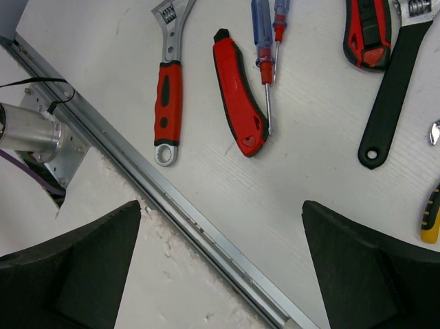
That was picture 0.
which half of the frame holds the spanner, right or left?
right
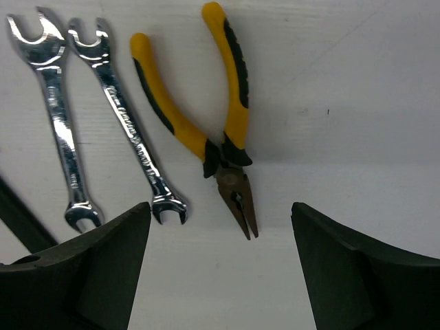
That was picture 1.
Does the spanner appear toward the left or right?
left
